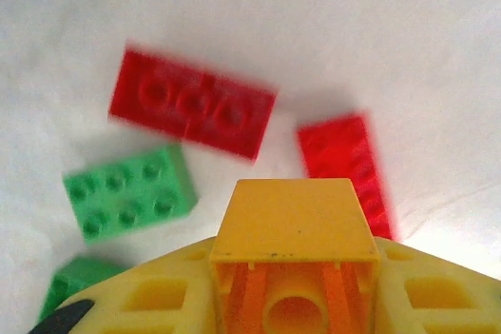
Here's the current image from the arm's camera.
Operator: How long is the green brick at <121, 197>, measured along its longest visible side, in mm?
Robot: Around 50 mm
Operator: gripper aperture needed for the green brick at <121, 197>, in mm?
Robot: Around 30 mm
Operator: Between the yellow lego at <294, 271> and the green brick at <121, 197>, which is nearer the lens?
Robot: The yellow lego
